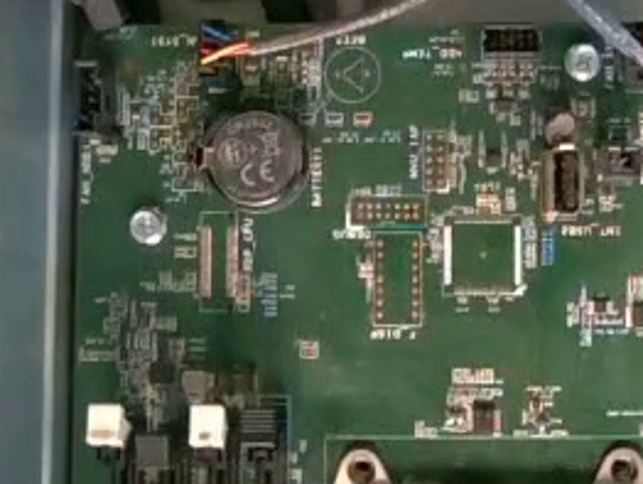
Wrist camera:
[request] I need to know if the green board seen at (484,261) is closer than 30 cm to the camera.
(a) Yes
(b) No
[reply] (a)
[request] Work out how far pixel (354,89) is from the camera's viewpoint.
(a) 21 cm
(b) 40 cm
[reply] (a)
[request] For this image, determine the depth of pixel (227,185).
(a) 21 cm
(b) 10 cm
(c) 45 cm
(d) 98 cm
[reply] (a)
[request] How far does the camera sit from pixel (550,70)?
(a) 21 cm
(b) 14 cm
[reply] (a)
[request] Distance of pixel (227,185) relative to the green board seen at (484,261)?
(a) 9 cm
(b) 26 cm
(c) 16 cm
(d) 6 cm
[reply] (d)
